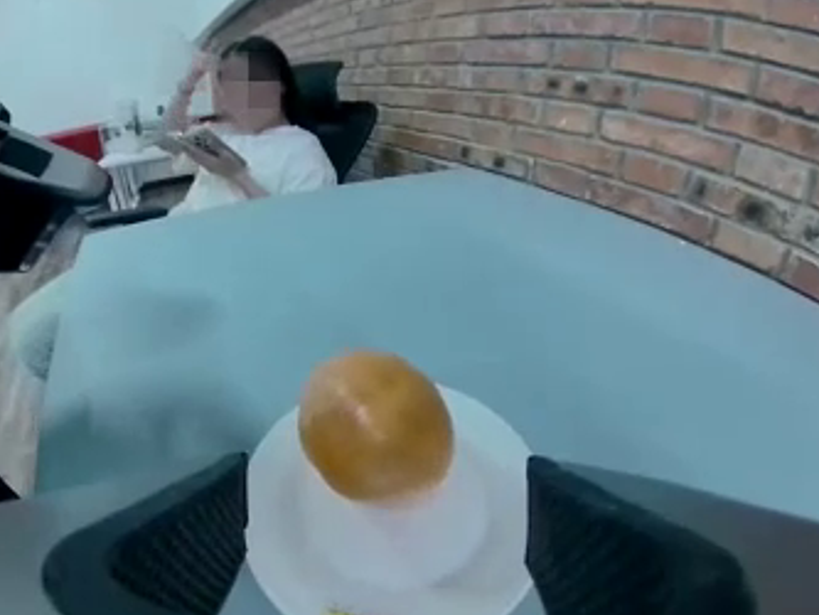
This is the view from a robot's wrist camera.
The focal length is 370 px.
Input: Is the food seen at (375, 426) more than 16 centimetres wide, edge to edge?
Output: no
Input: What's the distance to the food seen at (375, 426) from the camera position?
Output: ~140 millimetres
